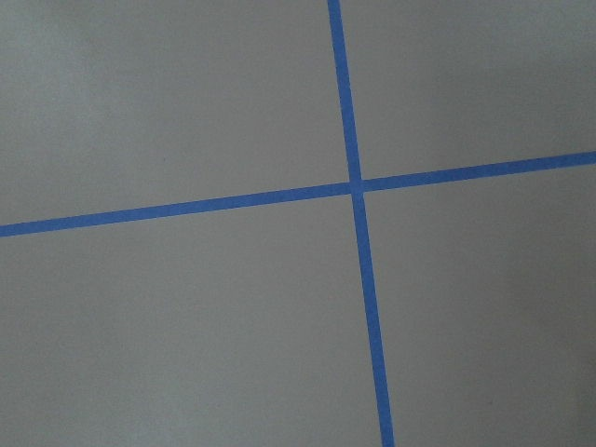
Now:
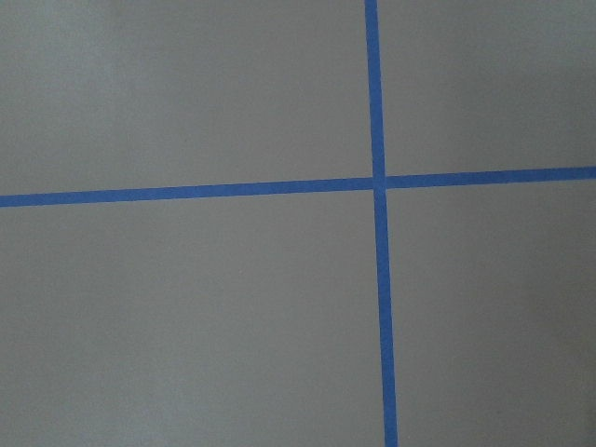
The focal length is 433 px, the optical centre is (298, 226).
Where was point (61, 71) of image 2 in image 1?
[38, 100]
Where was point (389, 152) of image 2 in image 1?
[364, 156]
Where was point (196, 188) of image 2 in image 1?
[178, 205]
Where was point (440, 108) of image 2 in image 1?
[410, 110]
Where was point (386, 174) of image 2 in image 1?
[363, 178]
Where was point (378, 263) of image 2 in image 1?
[361, 265]
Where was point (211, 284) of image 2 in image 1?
[200, 298]
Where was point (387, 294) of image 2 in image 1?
[373, 295]
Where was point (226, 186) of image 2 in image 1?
[207, 201]
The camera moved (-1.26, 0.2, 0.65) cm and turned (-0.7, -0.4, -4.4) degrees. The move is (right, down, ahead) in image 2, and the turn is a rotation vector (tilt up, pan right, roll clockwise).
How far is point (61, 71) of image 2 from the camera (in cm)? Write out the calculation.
Same point in image 1: (38, 100)
Lens distortion: small
Corrected for the turn = (38, 100) rotated by (0.7, 0.4, 4.4) degrees = (52, 75)
Parallax in x = 52 - 61 = -9 px, too small to triangulate
Depth by eye ≈ 37.1 cm
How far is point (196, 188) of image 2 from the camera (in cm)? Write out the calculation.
Same point in image 1: (178, 205)
Lens distortion: small
Corrected for the turn = (178, 205) rotated by (0.7, 0.4, 4.4) degrees = (183, 191)
Parallax in x = 183 - 196 = -13 px
Pixels from centre = 183 - 298 = -115 px
Depth = (focal length * move right - pixels from centre * move ahead) / parallax = (433 * (-1.26) - (-115) * 0.65) / (-13) = (-545.58 - (-74.75)) / (-13) = -470.83 / (-13) = 36.2 cm
